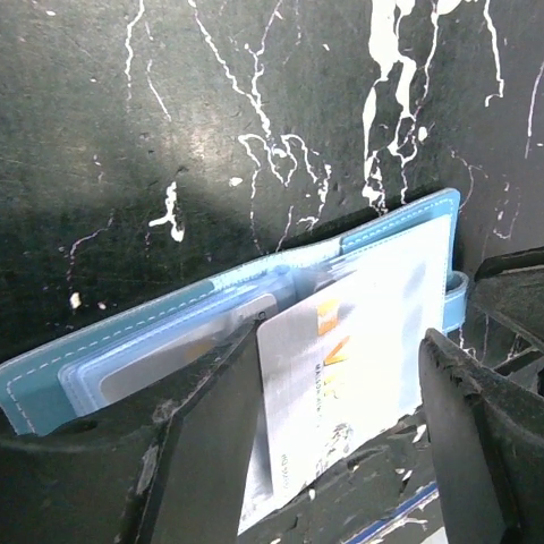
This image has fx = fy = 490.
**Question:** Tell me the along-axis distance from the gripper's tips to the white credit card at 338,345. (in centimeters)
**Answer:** 0.7

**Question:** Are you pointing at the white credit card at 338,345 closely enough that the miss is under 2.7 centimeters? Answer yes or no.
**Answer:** Yes

